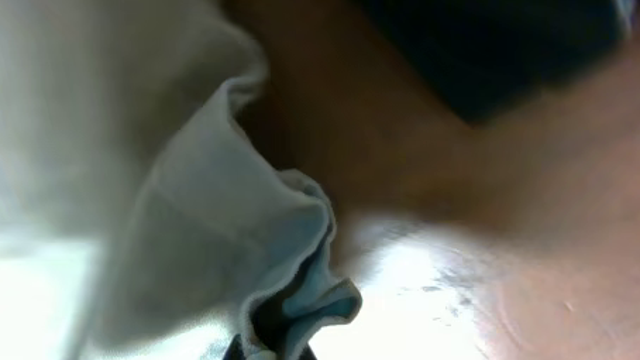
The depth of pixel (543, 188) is 99 millimetres.
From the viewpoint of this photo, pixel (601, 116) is 94 millimetres away.
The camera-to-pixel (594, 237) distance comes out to 102 millimetres.
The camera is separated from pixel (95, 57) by 95 millimetres.
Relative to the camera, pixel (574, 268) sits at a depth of 104 millimetres.
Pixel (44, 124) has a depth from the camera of 100 millimetres.
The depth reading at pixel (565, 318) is 108 millimetres.
